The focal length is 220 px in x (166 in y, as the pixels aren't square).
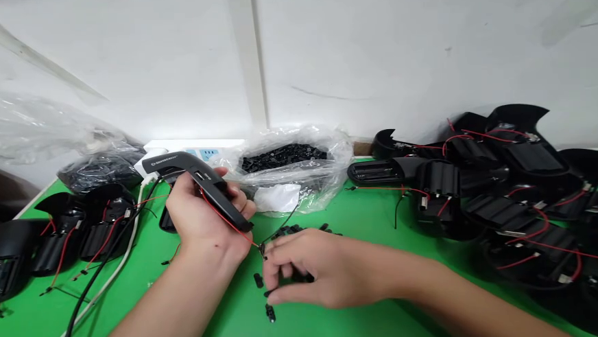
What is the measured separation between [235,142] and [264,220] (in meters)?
0.18

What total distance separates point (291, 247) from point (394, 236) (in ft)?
0.55

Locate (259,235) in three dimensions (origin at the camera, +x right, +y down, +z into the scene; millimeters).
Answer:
(-54, 121, 282)

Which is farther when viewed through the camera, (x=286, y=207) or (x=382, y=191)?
(x=382, y=191)

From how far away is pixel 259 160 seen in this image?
0.37 metres

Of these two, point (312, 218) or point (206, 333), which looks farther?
point (312, 218)

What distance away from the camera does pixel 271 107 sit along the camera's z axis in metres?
0.36

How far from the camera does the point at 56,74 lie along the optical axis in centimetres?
26.1

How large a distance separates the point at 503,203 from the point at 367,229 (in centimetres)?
17.3

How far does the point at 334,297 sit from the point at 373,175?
23.7cm

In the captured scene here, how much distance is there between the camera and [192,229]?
0.533 feet

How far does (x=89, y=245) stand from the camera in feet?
0.77

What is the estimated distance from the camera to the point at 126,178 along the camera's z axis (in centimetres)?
31.2

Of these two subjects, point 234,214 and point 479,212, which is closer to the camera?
point 234,214

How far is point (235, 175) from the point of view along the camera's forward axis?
279 mm

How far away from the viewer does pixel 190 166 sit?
18.8cm

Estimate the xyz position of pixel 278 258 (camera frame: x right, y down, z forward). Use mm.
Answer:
(-19, 111, 192)

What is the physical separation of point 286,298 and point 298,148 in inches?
11.61

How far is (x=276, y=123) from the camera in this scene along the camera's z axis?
0.38 meters

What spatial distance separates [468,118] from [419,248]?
0.945 feet

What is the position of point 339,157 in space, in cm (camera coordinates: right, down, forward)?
(5.7, -2.0, 33.4)
